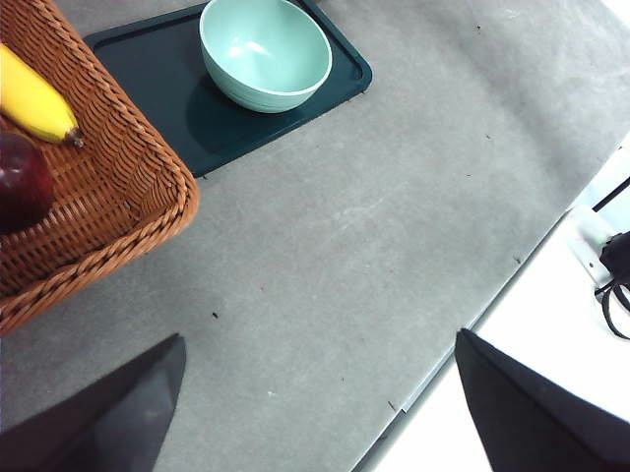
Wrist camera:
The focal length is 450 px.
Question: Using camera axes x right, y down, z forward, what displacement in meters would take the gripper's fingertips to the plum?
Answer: (-0.184, -0.062, 0.150)

